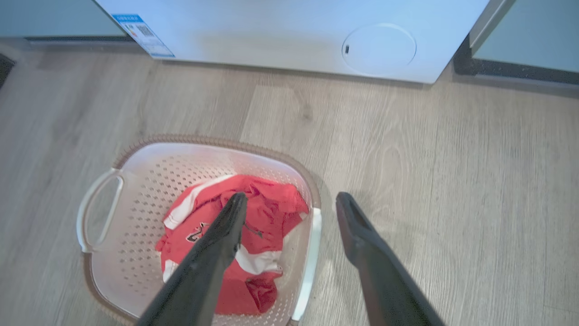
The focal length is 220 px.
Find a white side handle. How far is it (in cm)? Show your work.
Location: (113, 174)
Edges: (82, 251), (111, 169)
Span in pixels = sqrt((111 - 82)^2 + (251 - 169)^2) = 87 px
Actual span ≈ 10.6 cm
Distance = focal length * actual span / span in pixels = 220 * 10.6 / 87 = 26.8 cm
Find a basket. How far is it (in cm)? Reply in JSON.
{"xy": [168, 161], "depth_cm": 33.9}
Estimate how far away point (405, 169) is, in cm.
38.5
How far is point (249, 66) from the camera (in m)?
0.491
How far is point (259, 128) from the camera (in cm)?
44.9
